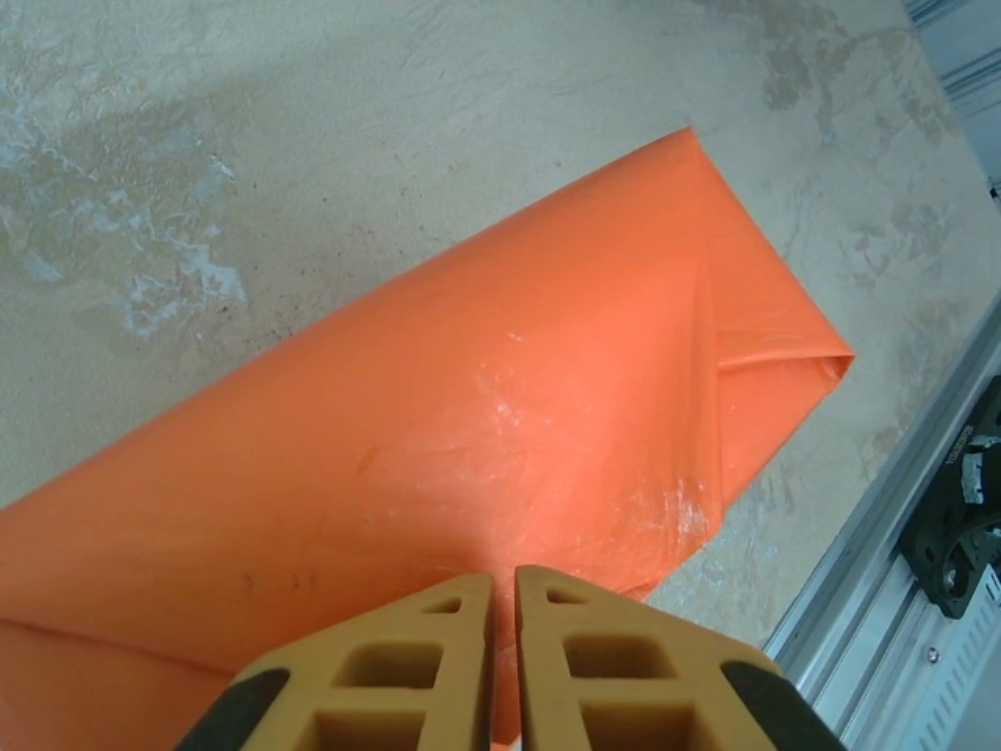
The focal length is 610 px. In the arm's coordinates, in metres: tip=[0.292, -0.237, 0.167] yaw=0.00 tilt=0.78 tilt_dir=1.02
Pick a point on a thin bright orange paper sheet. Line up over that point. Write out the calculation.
Thin bright orange paper sheet: pixel (560, 398)
Going straight down, the gripper lands at: (308, 530)
Gap right in the image ≈ 0.010 m
Gap up in the image ≈ 0.031 m
Image right, in the arm's axes = (cos(yaw), sin(yaw)) = (cos(0.00), sin(0.00)) = (1.000, 0.000)
Image up, in the arm's axes = (-sin(yaw), cos(yaw)) = (0.000, 1.000)
Move = gap right × image right + gap up × image up = 0.010 × (1.000, 0.000) + 0.031 × (0.000, 1.000) = (0.010, 0.031) m
Target = tip + move = (0.292, -0.237) + (0.010, 0.031) = (0.302, -0.206) m
Distance to move = √(0.010² + 0.031²) = 0.033 m
Lined up before moving (within 0.02 m)? 0.033 ≥ 0.02, so no
